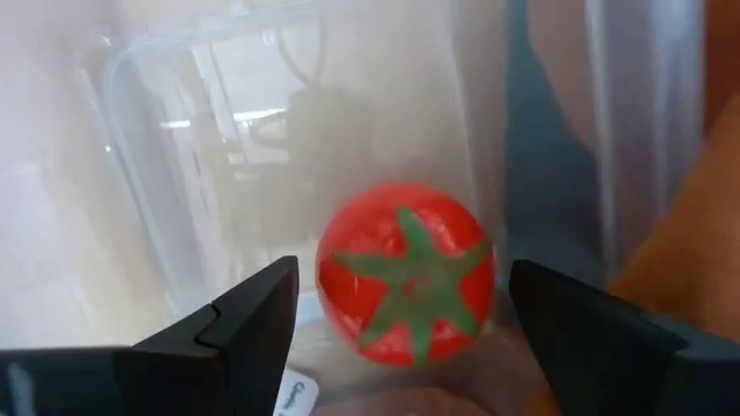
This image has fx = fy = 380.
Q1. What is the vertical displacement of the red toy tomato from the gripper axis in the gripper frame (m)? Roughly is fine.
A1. up 0.01

